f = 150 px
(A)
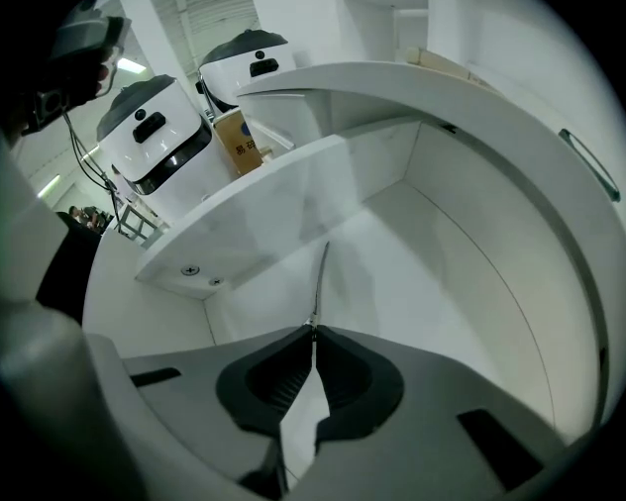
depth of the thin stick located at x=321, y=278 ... 13.2 centimetres
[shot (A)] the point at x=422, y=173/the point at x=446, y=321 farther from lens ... the point at x=422, y=173
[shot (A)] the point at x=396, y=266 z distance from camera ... 12.6 centimetres
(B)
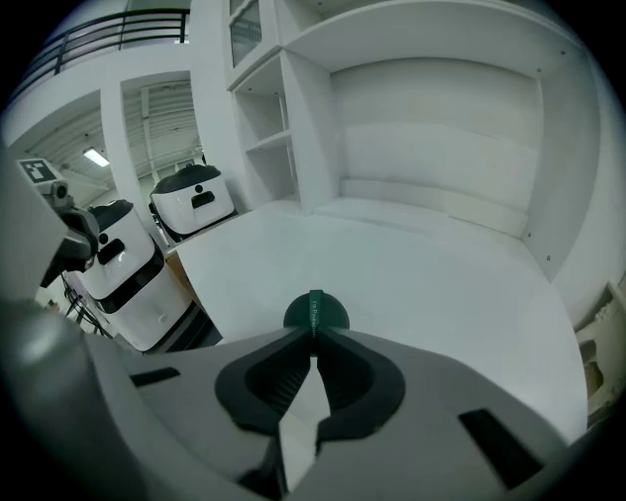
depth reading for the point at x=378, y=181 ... 48.8 centimetres
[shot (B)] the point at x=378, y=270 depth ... 23.1 centimetres
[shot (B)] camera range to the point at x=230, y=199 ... 104.6 centimetres
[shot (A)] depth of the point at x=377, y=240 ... 14.0 centimetres
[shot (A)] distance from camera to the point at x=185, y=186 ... 63.4 centimetres
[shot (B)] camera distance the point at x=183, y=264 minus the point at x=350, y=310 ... 13.8 centimetres
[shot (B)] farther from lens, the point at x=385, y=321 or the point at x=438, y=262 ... the point at x=438, y=262
